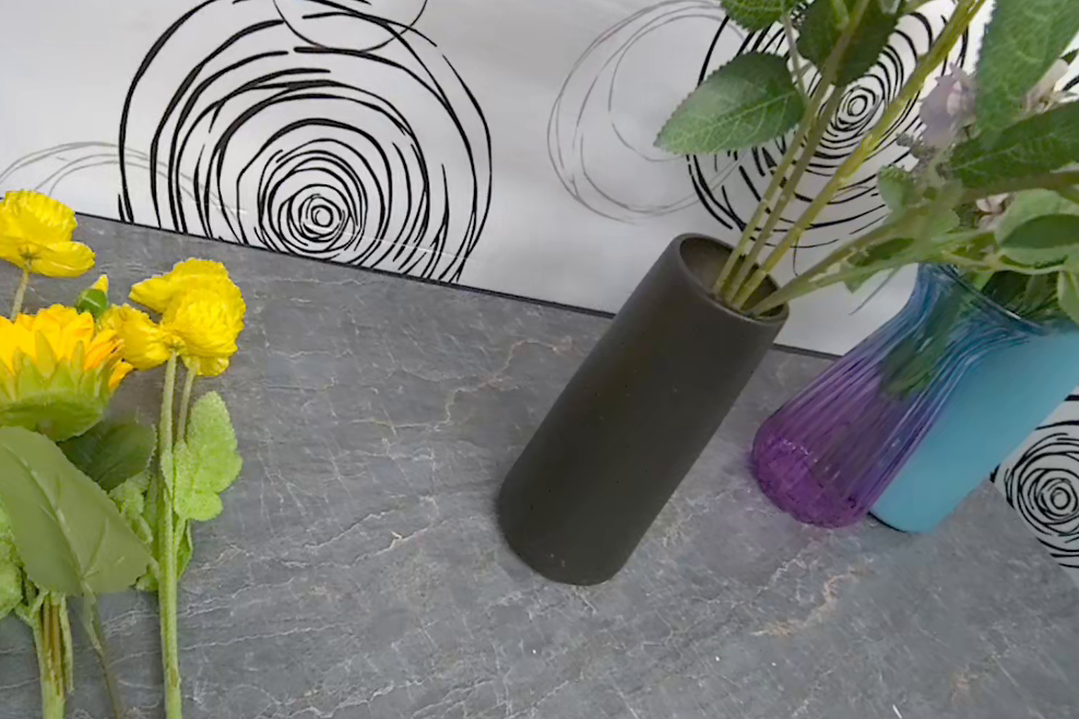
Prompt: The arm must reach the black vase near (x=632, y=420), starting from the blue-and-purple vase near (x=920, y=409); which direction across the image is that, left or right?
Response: left

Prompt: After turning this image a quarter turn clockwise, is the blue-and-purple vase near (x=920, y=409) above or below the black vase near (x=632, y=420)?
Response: below

